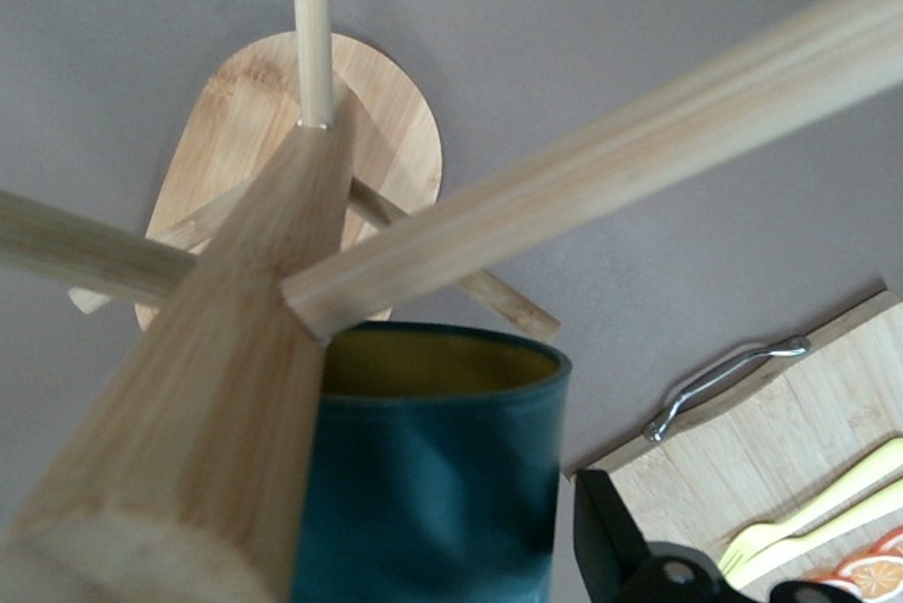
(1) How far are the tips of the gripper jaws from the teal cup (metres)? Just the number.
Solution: 0.055
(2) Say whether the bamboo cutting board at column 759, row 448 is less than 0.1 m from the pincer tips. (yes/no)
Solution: no
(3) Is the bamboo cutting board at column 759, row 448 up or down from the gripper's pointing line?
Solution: down
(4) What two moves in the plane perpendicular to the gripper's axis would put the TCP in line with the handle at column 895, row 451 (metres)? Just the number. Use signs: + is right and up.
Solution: (0.323, -0.080)
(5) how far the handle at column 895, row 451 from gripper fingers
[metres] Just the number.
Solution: 0.411
